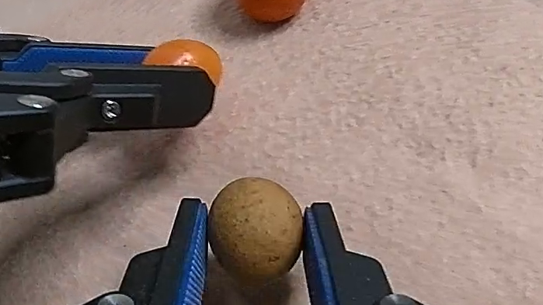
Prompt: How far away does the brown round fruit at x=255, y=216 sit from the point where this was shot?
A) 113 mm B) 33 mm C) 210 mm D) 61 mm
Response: A

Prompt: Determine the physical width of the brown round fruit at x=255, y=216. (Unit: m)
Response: 0.026 m

